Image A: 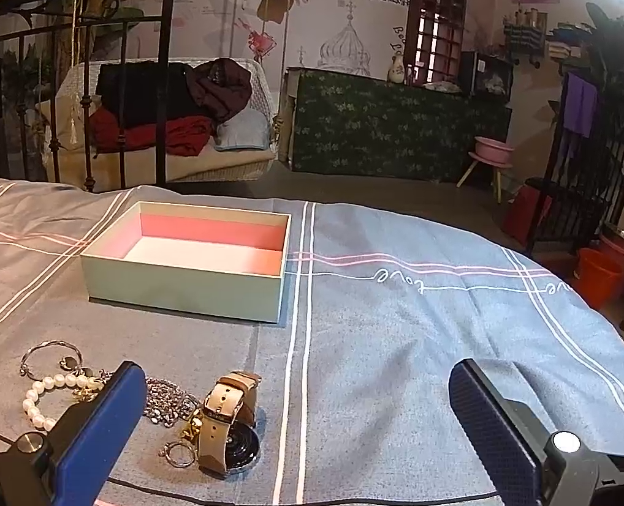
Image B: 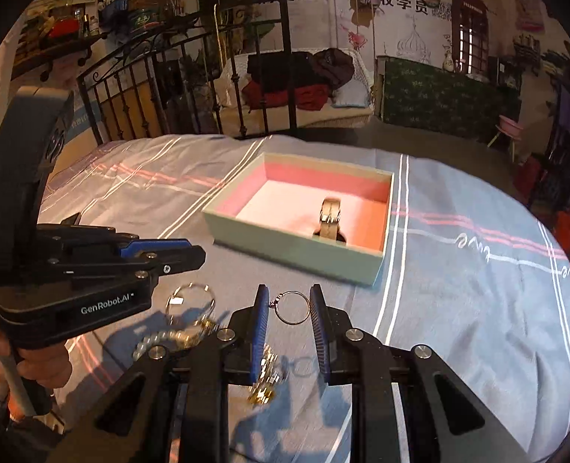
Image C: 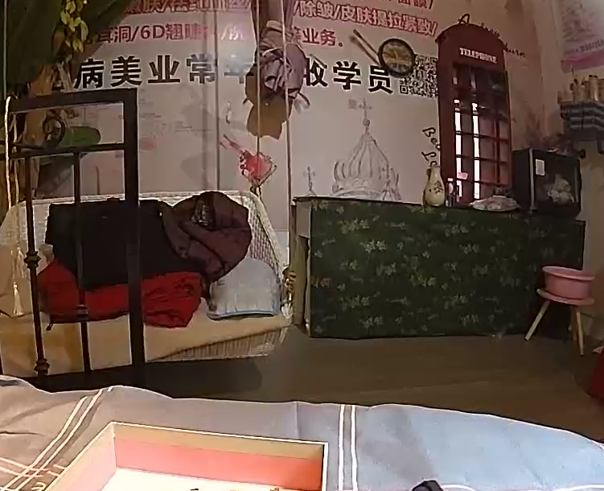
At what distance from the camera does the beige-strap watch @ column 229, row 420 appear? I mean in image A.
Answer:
about 18.3 centimeters
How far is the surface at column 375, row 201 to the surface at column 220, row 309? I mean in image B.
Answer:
about 24.9 centimeters
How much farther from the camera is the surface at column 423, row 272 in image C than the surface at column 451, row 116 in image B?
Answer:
96.2 centimeters
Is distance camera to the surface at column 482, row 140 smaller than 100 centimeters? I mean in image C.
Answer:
no
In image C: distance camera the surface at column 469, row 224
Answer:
about 276.5 centimeters
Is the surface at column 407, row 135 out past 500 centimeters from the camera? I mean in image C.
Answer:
no
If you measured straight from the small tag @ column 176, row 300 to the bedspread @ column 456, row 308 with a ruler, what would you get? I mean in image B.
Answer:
about 29.2 centimeters
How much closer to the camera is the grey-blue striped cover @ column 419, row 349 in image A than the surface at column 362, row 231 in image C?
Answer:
230.1 centimeters
